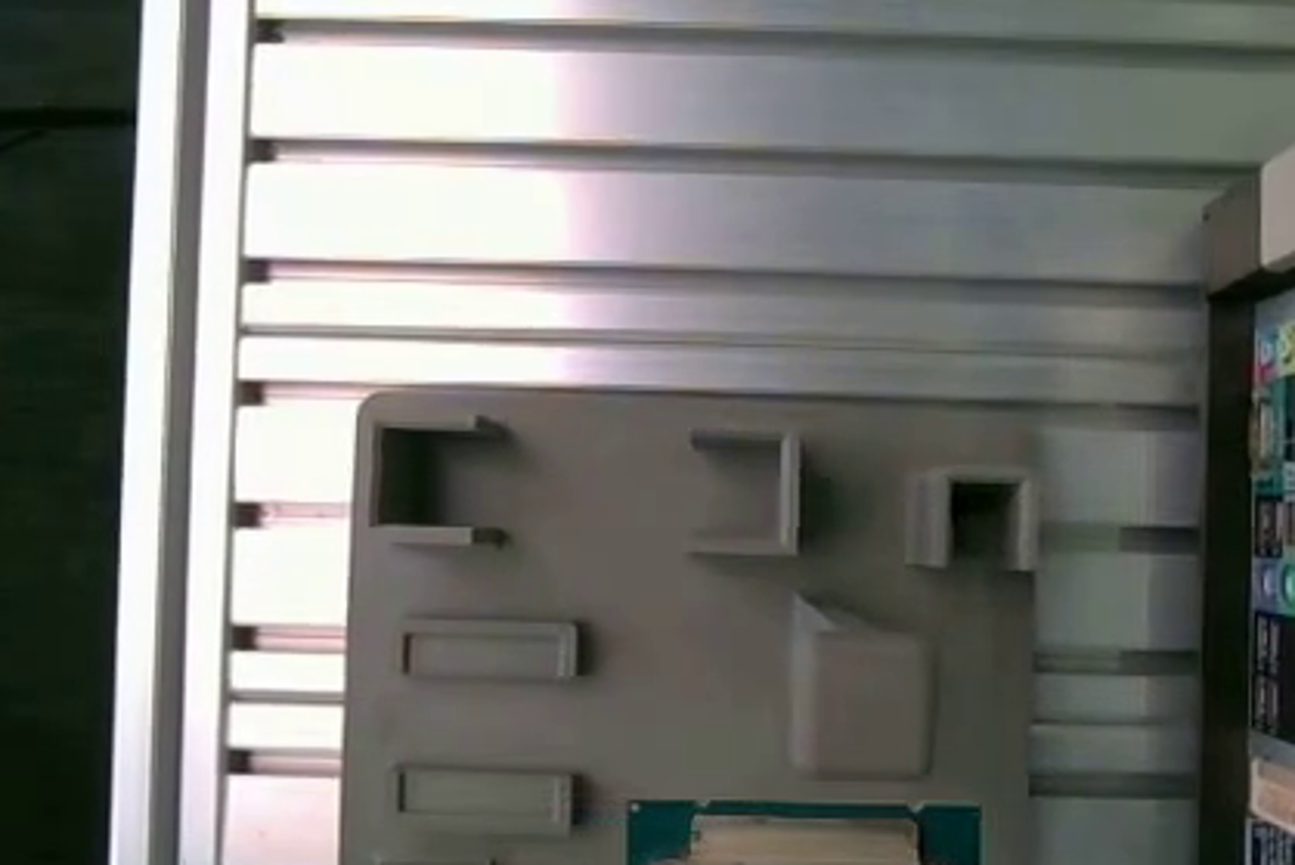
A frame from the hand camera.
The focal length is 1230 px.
[request] Find the distance between the grey holder block near (859, 677) and the camera. Give it in cm. Round it. Tell me briefly.
[reply] About 25 cm from the camera.
[request] Teleop here, how wide is the grey holder block near (859, 677) so I can set the jaws, in cm? Round it. Tell me briefly.
[reply] 3 cm, roughly.
